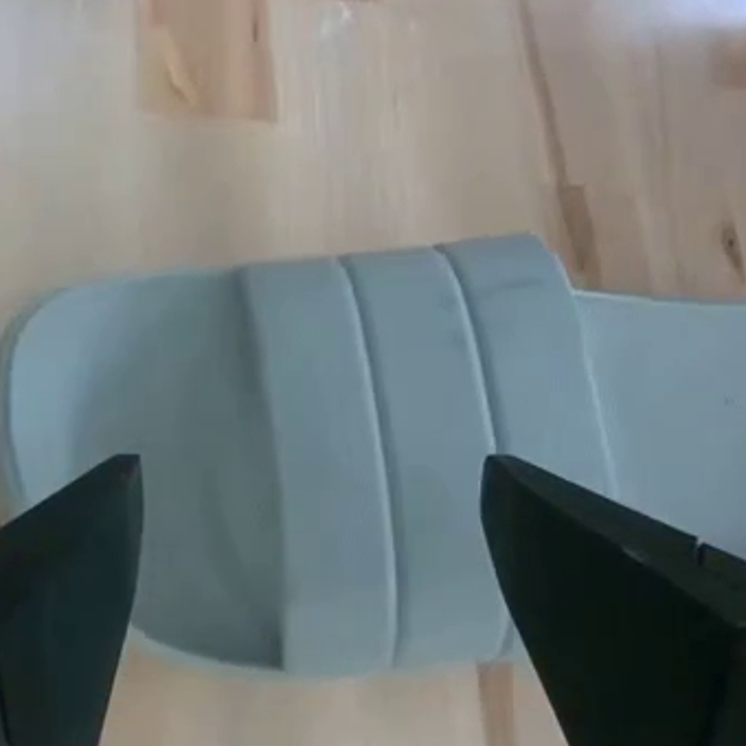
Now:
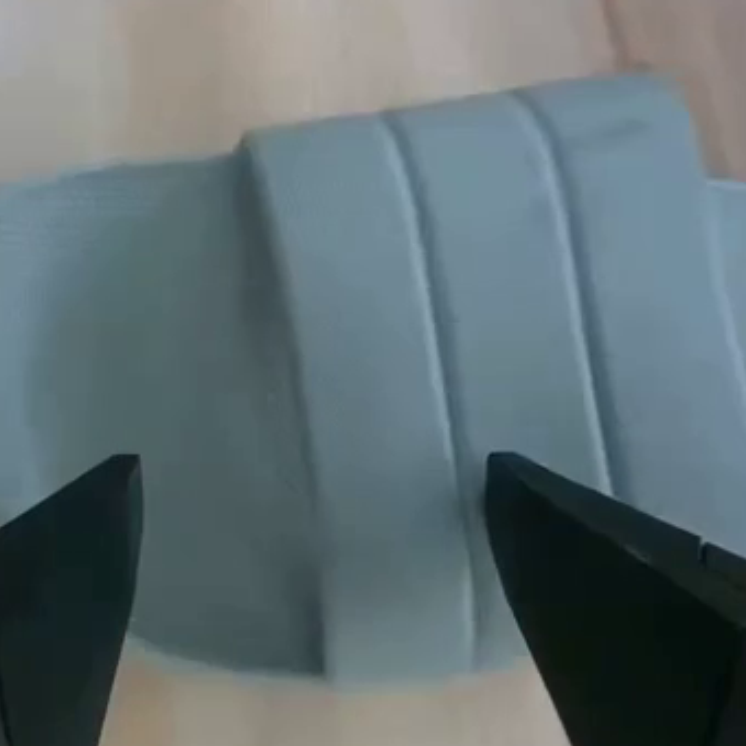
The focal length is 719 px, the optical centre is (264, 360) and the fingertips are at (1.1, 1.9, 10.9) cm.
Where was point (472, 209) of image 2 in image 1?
[403, 333]
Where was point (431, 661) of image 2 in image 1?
[362, 659]
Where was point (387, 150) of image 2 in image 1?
[343, 284]
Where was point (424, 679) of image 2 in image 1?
[357, 674]
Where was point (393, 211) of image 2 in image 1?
[347, 326]
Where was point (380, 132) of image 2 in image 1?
[338, 271]
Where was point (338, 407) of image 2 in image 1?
[304, 464]
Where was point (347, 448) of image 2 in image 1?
[307, 495]
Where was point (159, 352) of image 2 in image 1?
[172, 421]
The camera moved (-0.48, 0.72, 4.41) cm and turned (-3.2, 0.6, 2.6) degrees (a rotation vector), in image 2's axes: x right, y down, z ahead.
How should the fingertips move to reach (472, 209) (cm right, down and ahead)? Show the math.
Match in image 1: (403, 333)
Lens distortion: small
With the camera's turn undone = (403, 333) rotated by (3.2, -0.6, -2.6) degrees = (393, 287)
Disparity in x = 393 - 472 = -79 px
Pixels from centre = 393 - 264 = 129 px
Depth = (focal length × move right - pixels from centre × move ahead) / disparity = (719 × (-0.48) - 129 × 4.41) / (-79) = (-345.12 - 568.89) / (-79) = -914.01 / (-79) = 11.6 cm
Right of the camera = (x - centre x) × depth / focal length = (472 - 264) × 11.6 / 719 = 3.4 cm
Down from the camera = (y - centre y) × depth / focal length = (209 - 360) × 11.6 / 719 = -2.4 cm
Offset = (right, down, depth) - fingertips = (3.4, -2.4, 11.6) - (1.1, 1.9, 10.9) = (2.3, -4.3, 0.7) cm
Between the fingers? no
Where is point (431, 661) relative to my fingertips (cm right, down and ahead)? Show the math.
Match in image 1: (362, 659)
Lens distortion: small
With the camera's turn undone = (362, 659) rotated by (3.2, -0.6, -2.6) degrees = (365, 608)
Disparity in x = 365 - 431 = -66 px
Pixels from centre = 365 - 264 = 101 px
Depth = (focal length × move right - pixels from centre × move ahead) / disparity = (719 × (-0.48) - 101 × 4.41) / (-66) = (-345.12 - 445.41) / (-66) = -790.53 / (-66) = 12.0 cm
Right of the camera = (x - centre x) × depth / focal length = (431 - 264) × 12.0 / 719 = 2.8 cm
Down from the camera = (y - centre y) × depth / focal length = (661 - 360) × 12.0 / 719 = 5.0 cm
Offset = (right, down, depth) - fingertips = (2.8, 5.0, 12.0) - (1.1, 1.9, 10.9) = (1.7, 3.1, 1.1) cm
Between the fingers? no
